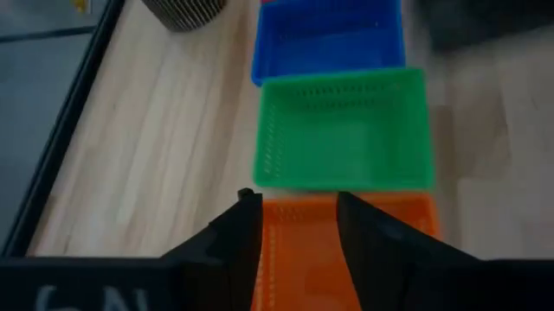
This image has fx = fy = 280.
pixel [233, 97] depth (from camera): 402 mm
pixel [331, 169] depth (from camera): 317 mm
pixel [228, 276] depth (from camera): 55 mm
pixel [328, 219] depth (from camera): 299 mm
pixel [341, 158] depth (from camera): 319 mm
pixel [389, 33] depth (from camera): 320 mm
